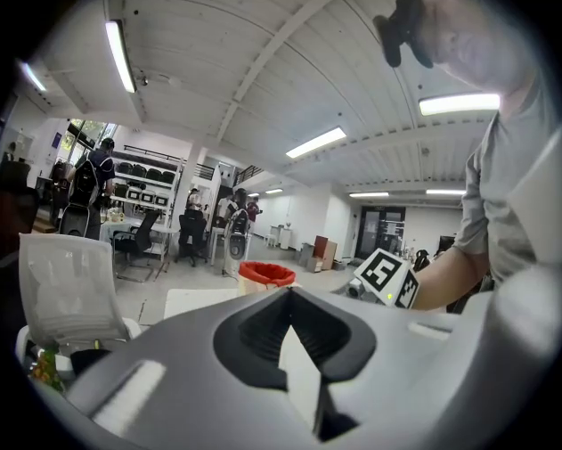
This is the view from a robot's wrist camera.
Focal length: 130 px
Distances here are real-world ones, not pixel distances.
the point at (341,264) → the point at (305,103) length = 13.6 ft
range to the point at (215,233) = 8.6 ft
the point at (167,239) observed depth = 8.1 ft
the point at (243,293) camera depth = 1.2 ft
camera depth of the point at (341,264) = 12.8 ft
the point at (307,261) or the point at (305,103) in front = The point at (305,103)
